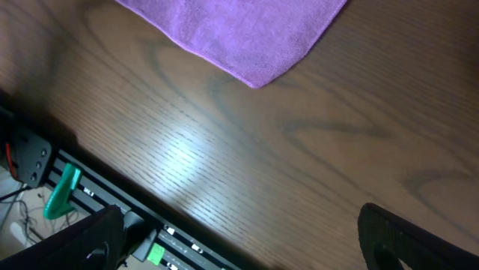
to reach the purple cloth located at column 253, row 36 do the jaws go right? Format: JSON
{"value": true}

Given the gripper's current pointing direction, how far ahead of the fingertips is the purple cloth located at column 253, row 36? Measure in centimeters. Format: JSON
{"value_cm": 21.7}

